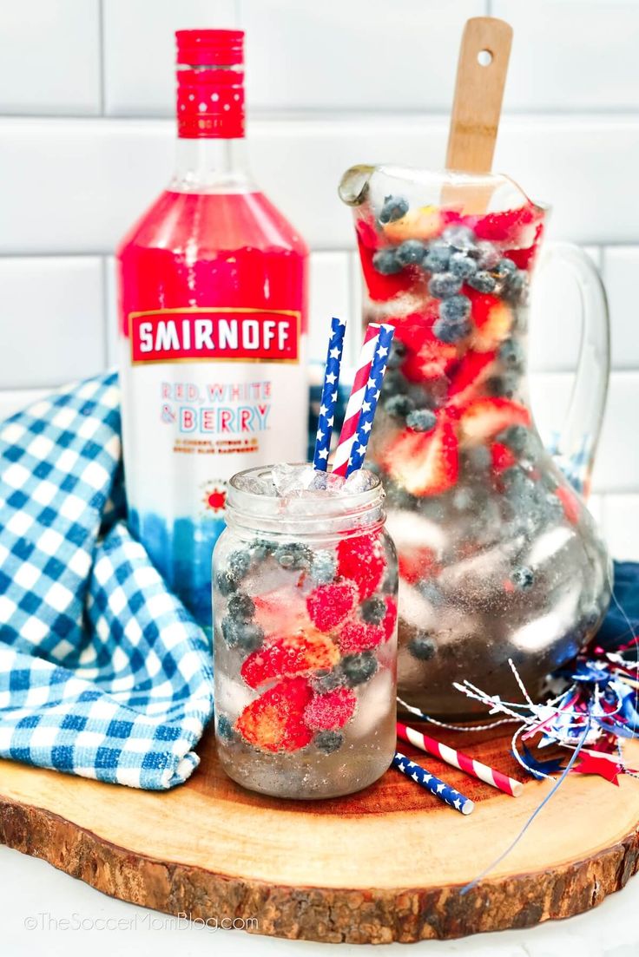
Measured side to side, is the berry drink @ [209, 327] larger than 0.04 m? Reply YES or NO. YES
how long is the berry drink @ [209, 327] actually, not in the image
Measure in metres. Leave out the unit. 0.307
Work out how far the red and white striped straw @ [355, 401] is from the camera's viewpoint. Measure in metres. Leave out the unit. 0.831
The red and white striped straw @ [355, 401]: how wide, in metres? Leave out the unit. 0.006
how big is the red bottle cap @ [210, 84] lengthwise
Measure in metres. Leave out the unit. 0.056
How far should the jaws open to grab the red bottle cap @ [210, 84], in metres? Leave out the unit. 0.034
